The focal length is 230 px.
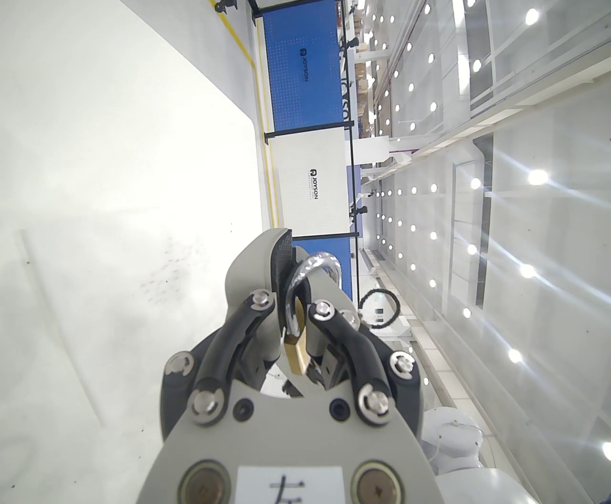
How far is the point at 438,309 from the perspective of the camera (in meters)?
5.709

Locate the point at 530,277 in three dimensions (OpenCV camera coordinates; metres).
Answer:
(3.761, 0.403, 3.457)

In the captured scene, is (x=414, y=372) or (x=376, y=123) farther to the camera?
(x=376, y=123)

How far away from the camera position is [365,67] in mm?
5564

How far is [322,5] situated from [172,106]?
3.600 m

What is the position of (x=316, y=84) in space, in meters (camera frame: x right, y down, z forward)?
(0.234, -2.087, 2.768)

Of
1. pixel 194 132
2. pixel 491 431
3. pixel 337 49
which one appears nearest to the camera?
pixel 194 132

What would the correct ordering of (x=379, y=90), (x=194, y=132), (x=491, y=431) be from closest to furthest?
(x=194, y=132), (x=491, y=431), (x=379, y=90)

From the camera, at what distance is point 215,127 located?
1.423 ft

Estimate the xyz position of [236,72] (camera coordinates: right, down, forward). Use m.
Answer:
(-0.604, -1.782, 2.185)

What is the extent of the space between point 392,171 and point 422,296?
141.12 inches

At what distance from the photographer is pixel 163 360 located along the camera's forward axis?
0.941ft

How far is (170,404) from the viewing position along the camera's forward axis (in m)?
0.064

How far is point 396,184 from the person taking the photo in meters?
6.796

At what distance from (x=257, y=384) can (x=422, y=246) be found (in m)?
6.902

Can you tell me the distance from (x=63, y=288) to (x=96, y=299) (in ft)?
0.107

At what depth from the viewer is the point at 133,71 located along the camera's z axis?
24.4 centimetres

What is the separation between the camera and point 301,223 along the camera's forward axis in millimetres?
3202

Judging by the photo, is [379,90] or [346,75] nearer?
[346,75]

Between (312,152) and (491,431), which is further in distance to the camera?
(491,431)

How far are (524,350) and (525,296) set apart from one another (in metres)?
0.935

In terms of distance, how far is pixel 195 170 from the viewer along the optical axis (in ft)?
1.210

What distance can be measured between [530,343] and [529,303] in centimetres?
66.8
